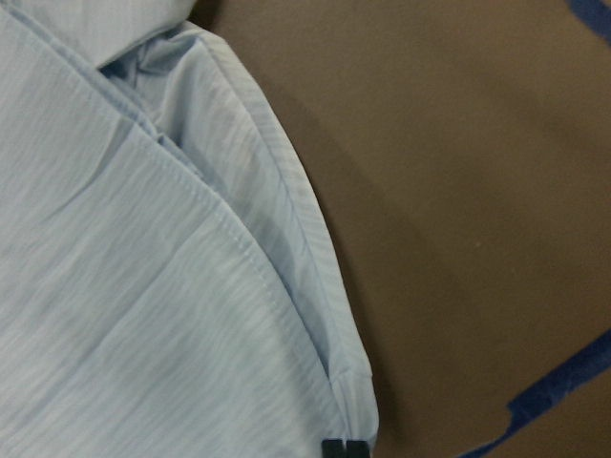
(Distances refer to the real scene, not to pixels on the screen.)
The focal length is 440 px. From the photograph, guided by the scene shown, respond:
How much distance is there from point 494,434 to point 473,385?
19 millimetres

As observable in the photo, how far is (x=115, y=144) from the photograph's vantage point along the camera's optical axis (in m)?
0.20

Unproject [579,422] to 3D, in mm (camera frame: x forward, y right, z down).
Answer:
(154, 96, 69)

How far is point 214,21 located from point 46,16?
9.1 cm

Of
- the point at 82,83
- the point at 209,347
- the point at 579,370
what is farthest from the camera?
the point at 82,83

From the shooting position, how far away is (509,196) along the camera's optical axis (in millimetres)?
163

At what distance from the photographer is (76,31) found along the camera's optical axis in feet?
0.69

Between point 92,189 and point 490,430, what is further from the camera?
point 92,189

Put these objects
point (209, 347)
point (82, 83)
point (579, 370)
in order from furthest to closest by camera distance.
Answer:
point (82, 83) → point (209, 347) → point (579, 370)

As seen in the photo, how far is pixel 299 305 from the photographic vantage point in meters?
0.18

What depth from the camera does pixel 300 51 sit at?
184 millimetres

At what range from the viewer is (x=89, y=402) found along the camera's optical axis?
0.20 meters

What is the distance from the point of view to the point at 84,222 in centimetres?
20.4

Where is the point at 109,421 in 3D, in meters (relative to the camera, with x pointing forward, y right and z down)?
(0.198, -0.089, 0.087)

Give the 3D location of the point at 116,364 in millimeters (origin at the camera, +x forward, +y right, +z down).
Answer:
(198, -85, 62)

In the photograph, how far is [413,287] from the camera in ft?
0.56

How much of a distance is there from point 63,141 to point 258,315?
12.7 cm

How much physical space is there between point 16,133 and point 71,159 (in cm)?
3.6

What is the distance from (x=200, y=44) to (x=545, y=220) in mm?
157

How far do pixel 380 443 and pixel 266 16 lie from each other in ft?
0.59

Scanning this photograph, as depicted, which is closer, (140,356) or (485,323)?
(485,323)

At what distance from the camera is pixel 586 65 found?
15.8 centimetres

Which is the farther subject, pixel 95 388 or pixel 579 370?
pixel 95 388
